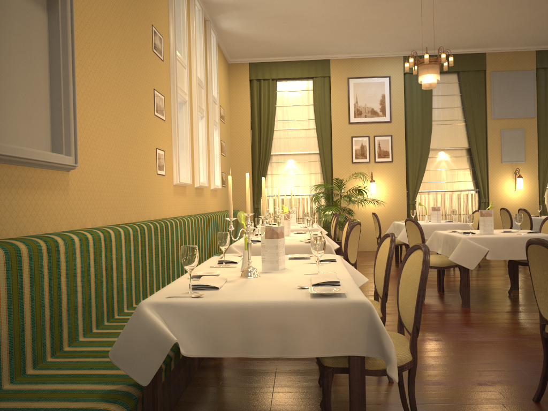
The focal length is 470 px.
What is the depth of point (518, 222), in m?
5.141
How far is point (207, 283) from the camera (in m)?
2.468
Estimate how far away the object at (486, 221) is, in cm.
540.2
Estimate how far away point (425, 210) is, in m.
8.160
